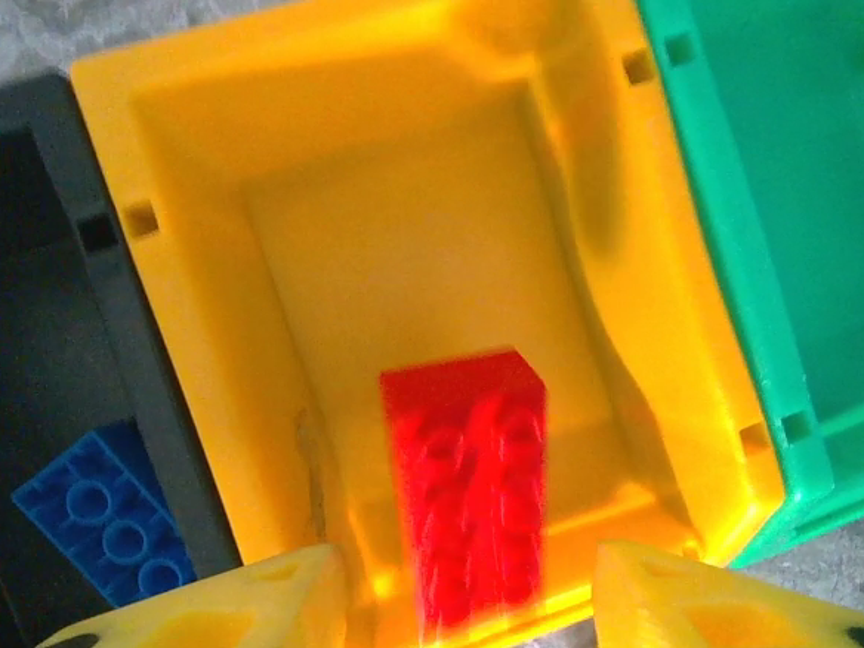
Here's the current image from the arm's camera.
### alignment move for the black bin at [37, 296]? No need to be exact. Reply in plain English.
The gripper is lined up with the black bin at [37, 296] once it moves 6in to the left and 0in up.

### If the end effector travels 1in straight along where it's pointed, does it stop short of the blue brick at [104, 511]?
Yes.

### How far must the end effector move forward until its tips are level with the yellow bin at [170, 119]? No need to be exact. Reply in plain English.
The approach-axis offset between the TCP and the yellow bin at [170, 119] is 3in.

